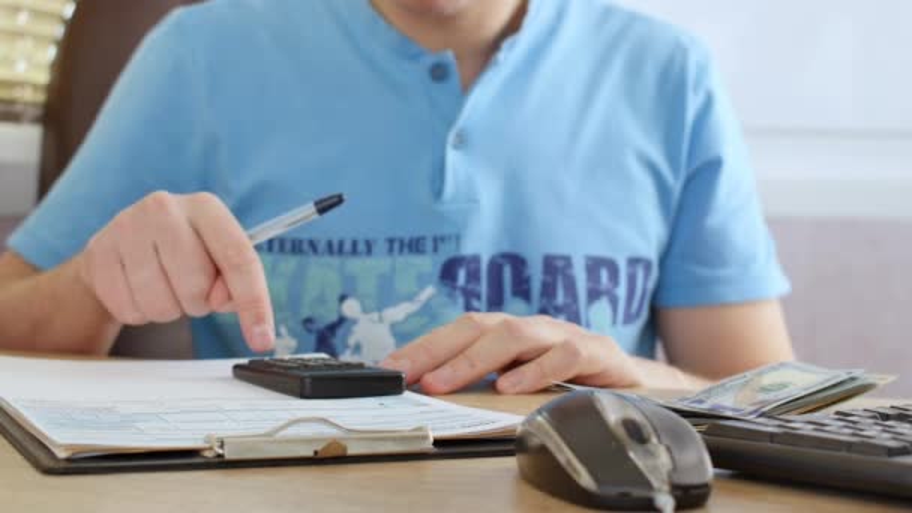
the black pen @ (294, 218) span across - 1.1 cm
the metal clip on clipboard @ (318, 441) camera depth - 102.0 cm
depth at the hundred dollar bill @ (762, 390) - 121.2 cm
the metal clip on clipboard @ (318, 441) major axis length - 11.3 cm
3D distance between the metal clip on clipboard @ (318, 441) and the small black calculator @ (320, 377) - 15.1 cm
